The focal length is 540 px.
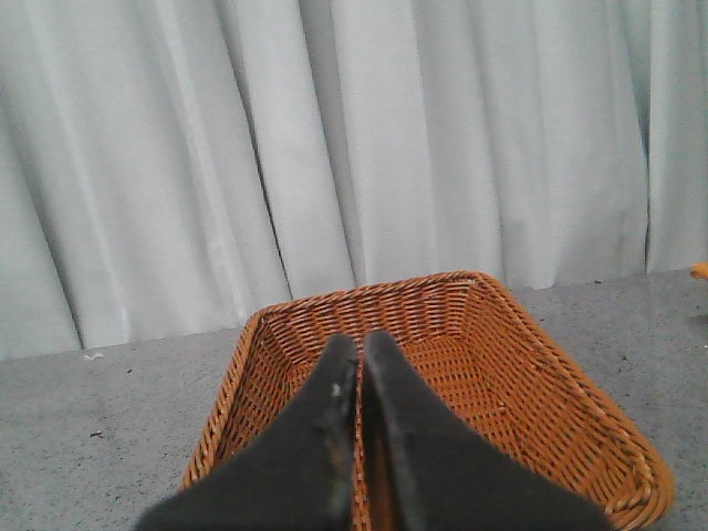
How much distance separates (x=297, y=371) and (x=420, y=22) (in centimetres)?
39.2

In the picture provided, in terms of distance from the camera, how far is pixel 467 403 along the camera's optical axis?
428mm

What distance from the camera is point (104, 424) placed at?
0.522 m

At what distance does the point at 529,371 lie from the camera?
0.395m

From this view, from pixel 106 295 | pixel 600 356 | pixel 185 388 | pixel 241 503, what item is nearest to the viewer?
pixel 241 503

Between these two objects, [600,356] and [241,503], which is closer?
[241,503]

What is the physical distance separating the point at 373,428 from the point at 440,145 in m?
0.572

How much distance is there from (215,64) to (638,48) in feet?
1.535

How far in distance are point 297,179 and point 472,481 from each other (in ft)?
1.943

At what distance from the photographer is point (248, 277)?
67.6cm

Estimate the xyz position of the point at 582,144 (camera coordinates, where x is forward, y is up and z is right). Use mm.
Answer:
(606, 109, 251)

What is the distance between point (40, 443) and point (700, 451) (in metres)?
0.538

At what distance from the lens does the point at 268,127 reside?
626mm

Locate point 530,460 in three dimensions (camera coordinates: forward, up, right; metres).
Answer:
(0.355, -0.140, 0.113)

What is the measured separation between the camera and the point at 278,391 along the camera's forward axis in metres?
0.485

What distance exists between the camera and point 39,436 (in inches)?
20.51

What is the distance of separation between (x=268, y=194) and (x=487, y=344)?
1.057 ft

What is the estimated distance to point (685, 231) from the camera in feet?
2.131

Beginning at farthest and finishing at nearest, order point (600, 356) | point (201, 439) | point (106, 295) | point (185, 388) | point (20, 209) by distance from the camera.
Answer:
point (106, 295) > point (20, 209) > point (185, 388) > point (600, 356) > point (201, 439)

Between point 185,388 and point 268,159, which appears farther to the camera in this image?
point 268,159

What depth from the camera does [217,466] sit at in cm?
32.8

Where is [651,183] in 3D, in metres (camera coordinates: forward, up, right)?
(0.630, 0.069, 0.339)

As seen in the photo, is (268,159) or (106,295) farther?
(106,295)
